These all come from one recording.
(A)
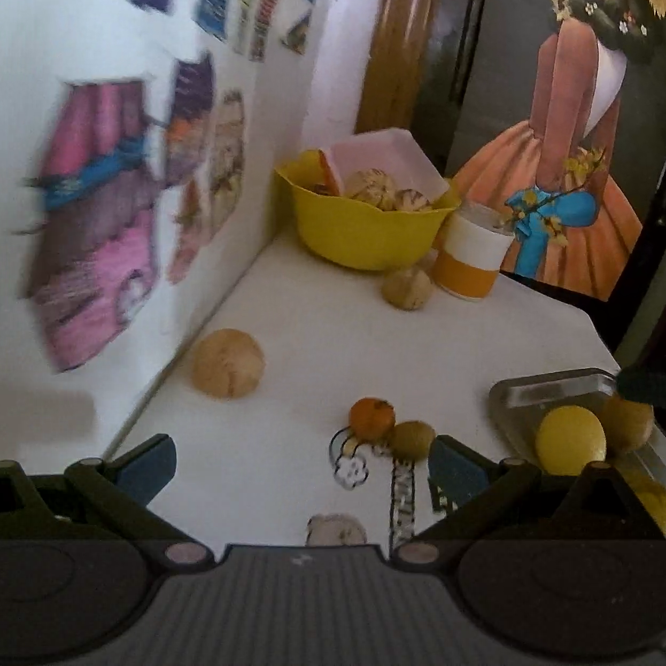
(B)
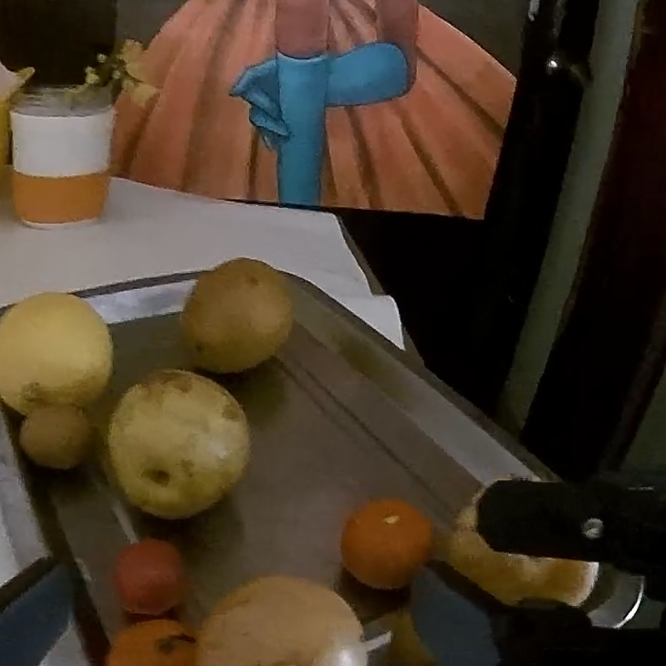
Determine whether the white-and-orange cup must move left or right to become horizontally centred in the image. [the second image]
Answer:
right
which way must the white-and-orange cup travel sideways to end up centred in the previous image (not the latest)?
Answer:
left
